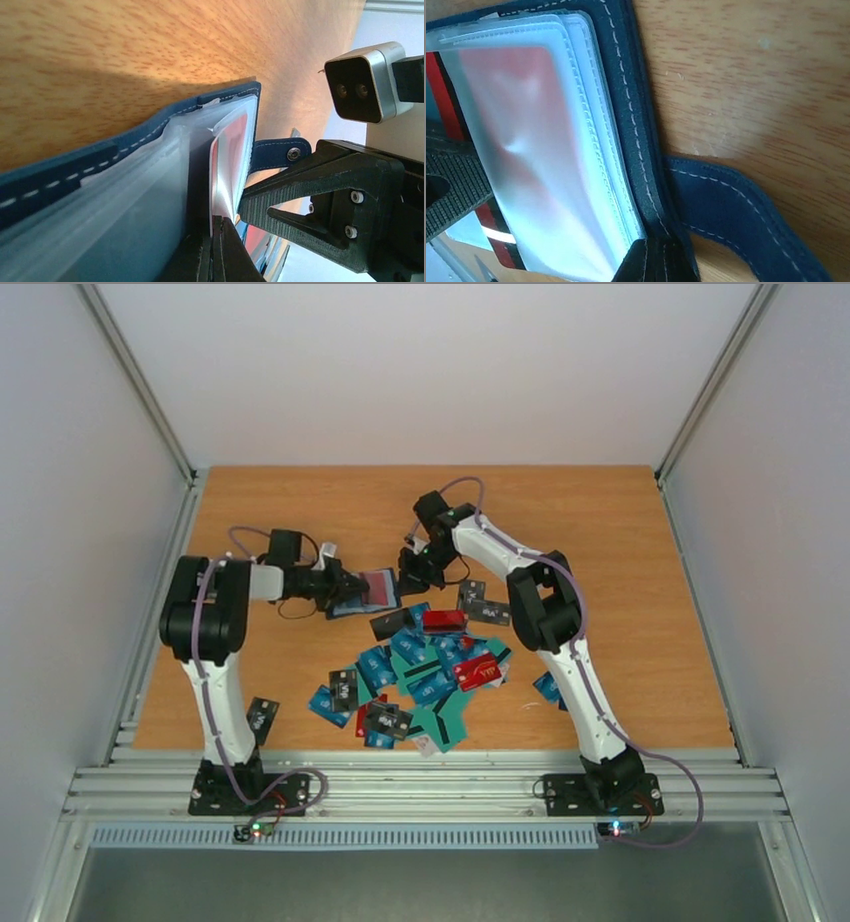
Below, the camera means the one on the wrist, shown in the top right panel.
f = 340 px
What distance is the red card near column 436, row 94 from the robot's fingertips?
8.8 cm.
